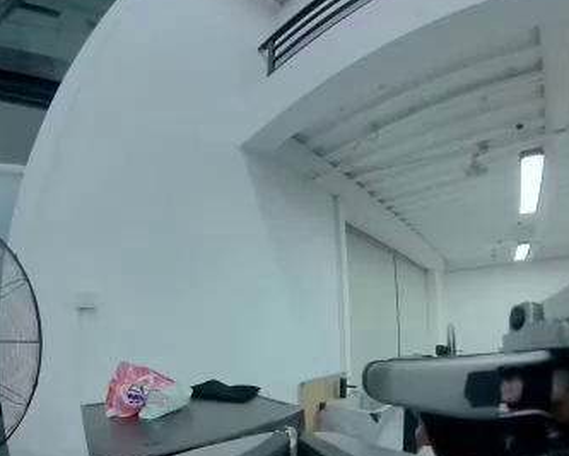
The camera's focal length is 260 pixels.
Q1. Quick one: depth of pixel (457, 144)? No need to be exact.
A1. 213 centimetres.

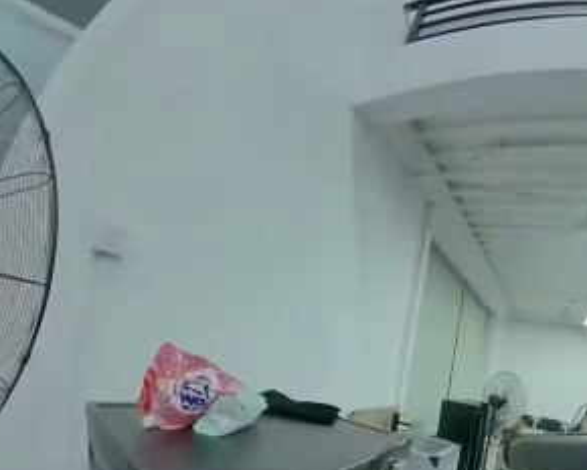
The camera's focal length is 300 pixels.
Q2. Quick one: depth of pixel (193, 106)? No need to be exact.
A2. 120 centimetres.

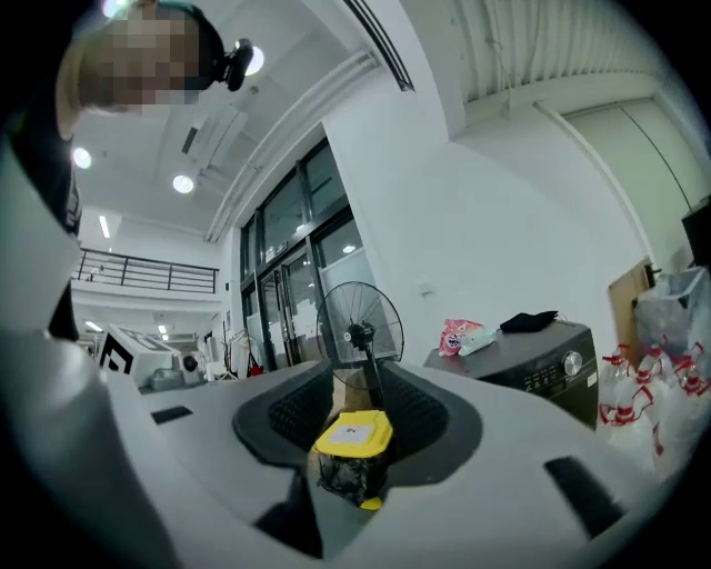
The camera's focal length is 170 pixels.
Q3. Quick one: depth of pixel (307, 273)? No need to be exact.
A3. 247 centimetres.

